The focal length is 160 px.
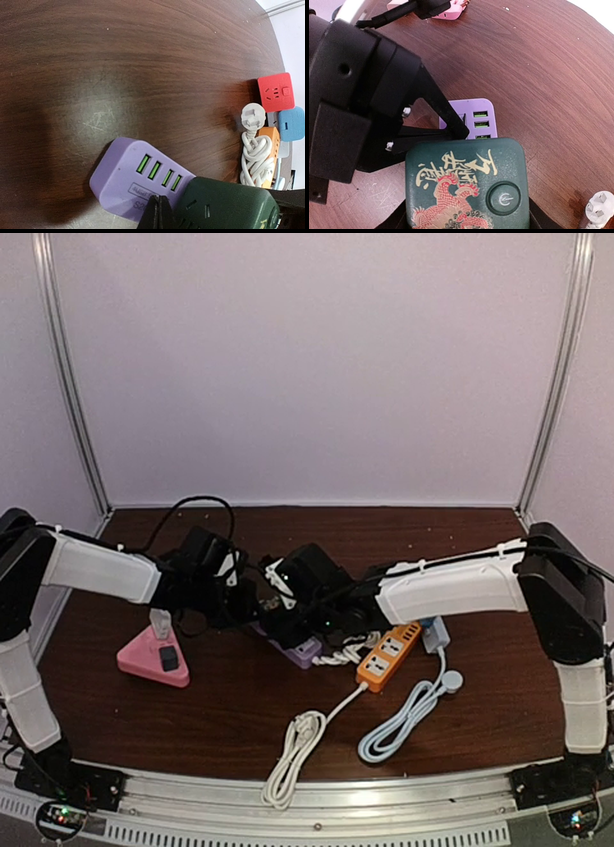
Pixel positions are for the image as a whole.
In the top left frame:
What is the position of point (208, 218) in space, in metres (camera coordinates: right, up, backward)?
(0.029, -0.054, -0.074)

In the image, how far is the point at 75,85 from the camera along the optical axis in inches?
4.00

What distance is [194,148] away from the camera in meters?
0.159

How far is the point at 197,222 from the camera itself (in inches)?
3.01

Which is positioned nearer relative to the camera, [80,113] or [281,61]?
[80,113]

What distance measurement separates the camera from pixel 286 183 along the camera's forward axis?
433 millimetres

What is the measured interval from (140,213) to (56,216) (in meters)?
0.063

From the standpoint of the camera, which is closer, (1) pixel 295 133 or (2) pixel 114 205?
(2) pixel 114 205

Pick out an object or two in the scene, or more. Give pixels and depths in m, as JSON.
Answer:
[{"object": "purple socket", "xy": [138, 181], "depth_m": 0.091}]

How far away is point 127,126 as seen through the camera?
0.400 ft

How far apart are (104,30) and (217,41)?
0.159 meters

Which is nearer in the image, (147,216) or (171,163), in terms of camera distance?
(147,216)

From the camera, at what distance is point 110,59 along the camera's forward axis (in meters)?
0.116

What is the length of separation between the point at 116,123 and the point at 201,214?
0.085 meters

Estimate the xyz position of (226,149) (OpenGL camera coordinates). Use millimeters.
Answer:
(90, -39, -192)

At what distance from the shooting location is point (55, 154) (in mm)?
92

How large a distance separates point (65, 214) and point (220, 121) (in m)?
0.187

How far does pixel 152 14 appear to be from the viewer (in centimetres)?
14.0
